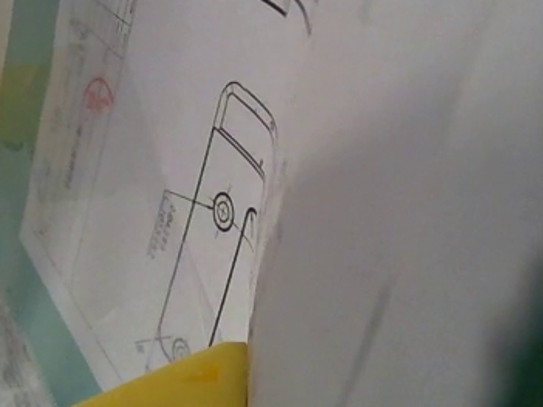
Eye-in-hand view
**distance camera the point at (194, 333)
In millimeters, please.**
134 millimeters.

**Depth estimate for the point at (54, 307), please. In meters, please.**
0.208 meters.

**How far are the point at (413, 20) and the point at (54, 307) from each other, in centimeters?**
16.6 centimeters.

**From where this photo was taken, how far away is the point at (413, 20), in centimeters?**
8.5 centimeters.

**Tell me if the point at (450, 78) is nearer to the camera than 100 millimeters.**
Yes.

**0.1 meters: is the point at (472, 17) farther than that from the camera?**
No.

